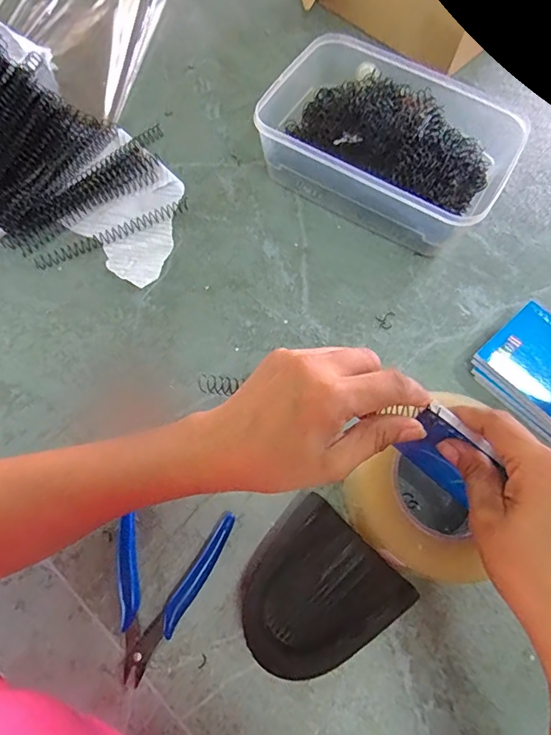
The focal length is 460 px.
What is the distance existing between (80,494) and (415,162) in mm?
405

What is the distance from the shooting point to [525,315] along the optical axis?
411 mm

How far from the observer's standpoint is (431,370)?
0.413 metres

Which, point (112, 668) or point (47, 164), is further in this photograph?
point (47, 164)

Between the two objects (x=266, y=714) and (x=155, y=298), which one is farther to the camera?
(x=155, y=298)

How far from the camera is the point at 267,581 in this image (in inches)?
12.61

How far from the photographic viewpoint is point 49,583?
0.337 m

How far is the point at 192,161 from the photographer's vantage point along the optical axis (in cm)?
49.5

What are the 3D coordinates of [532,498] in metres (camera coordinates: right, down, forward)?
(0.116, 0.059, 0.208)

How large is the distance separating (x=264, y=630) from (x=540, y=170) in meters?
0.535

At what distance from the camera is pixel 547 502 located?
0.205 meters

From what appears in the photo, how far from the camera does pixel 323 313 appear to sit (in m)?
0.430

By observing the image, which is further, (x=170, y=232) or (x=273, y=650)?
(x=170, y=232)

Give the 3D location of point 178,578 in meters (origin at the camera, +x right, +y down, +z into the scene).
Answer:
(-0.071, 0.155, 0.339)

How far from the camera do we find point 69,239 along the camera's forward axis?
445mm

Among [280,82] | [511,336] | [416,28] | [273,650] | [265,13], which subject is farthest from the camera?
[265,13]

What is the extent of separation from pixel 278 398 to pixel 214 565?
0.179 metres

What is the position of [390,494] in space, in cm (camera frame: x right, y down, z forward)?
(8.0, 8.8, 32.0)

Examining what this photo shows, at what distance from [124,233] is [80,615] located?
1.089 ft

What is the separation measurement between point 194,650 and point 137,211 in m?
0.387

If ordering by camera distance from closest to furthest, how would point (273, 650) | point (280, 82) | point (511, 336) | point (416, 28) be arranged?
point (273, 650)
point (511, 336)
point (280, 82)
point (416, 28)

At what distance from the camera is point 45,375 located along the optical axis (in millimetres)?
395

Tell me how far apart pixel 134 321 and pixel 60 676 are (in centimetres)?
27.4
